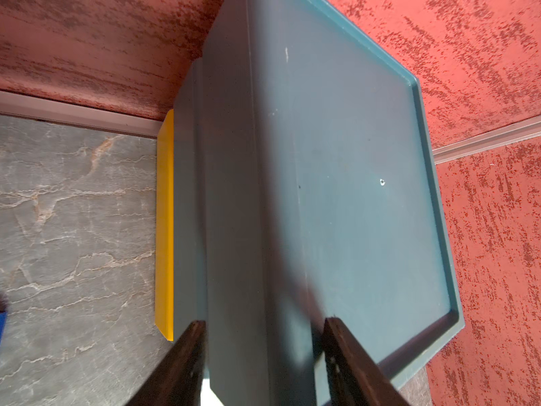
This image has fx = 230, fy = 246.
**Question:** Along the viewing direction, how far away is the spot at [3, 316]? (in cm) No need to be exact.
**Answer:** Approximately 18 centimeters.

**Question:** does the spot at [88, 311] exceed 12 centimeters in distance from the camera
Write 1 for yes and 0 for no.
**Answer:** 1

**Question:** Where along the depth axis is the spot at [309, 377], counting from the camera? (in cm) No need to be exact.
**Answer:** Approximately 8 centimeters.

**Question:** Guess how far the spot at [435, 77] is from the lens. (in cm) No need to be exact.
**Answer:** Approximately 29 centimeters.

